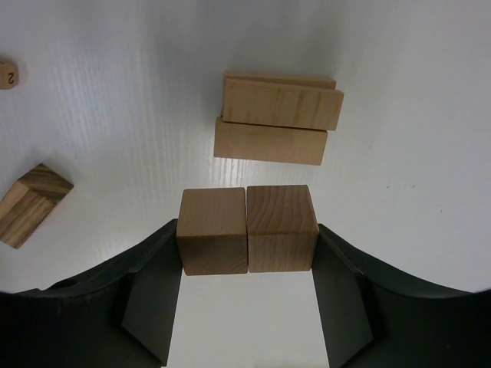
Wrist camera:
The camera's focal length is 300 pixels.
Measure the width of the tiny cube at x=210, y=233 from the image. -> 2.9cm
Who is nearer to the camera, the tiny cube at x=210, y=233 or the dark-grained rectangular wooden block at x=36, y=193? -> The tiny cube
